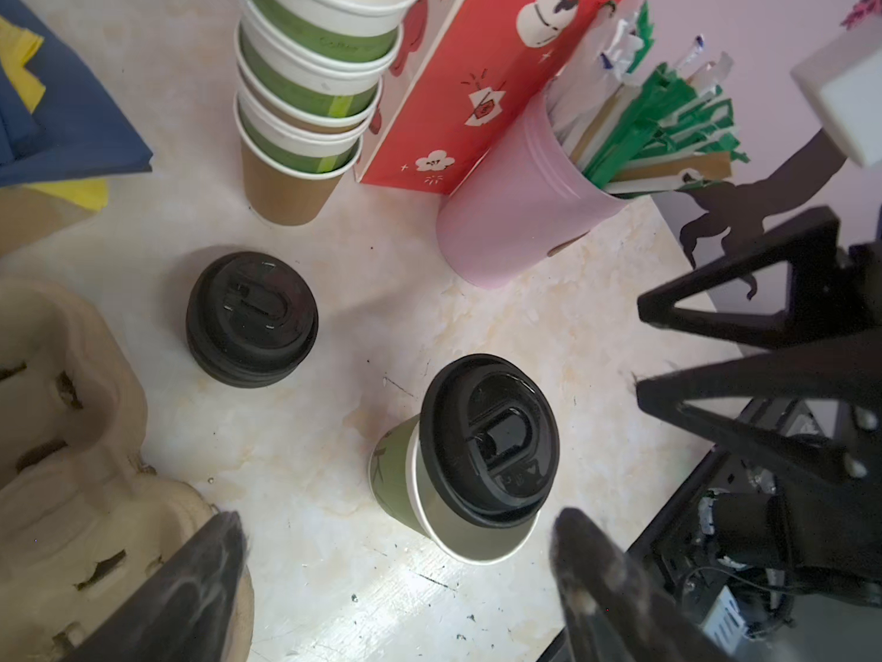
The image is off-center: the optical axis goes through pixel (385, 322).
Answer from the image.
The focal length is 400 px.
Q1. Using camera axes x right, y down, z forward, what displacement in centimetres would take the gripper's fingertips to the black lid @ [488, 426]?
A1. (5.2, 0.8, 12.1)

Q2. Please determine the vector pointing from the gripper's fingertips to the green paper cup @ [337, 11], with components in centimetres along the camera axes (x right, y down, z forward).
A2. (-2.4, -17.2, 8.0)

